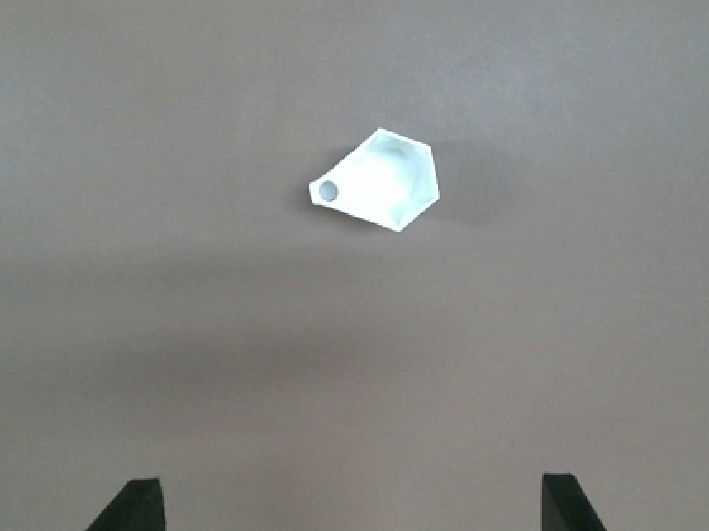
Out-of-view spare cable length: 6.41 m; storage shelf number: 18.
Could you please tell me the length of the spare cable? 6.41 m
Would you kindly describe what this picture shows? A small, pale, angular object with a round hole in its narrow end lies on a plain grey-brown surface, with two dark gripper fingertips visible at the bottom edge.
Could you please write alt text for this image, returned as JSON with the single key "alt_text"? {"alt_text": "A pale, five-cornered object with a hole at its tapered end on a plain grey-brown surface, seen from above."}
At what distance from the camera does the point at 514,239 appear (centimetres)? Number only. 63.5
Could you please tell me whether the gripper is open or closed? The gripper is open.
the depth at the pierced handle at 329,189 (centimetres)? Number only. 61.8
